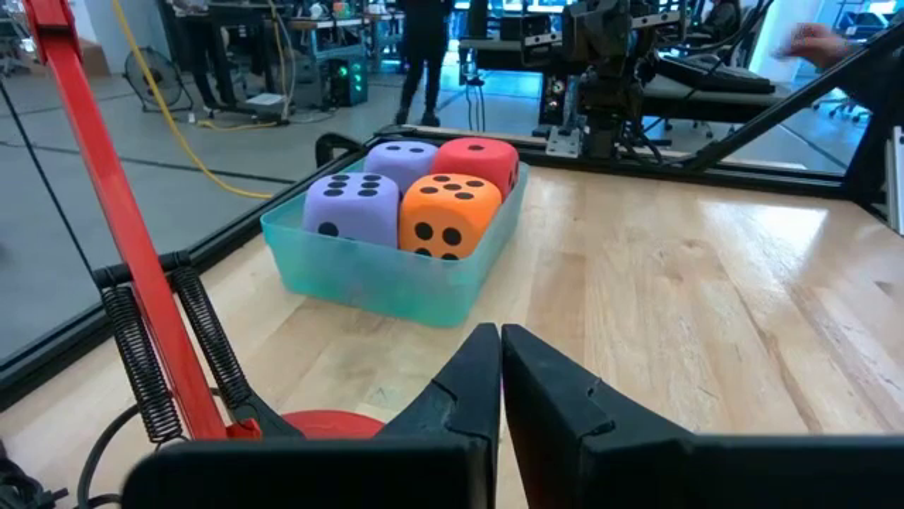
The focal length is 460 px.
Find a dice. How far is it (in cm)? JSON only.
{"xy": [449, 202], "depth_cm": 37.2}
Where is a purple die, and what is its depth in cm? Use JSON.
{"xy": [400, 160], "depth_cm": 46.9}
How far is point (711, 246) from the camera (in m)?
0.501
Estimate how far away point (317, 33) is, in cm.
435.3
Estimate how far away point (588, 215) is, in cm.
56.3
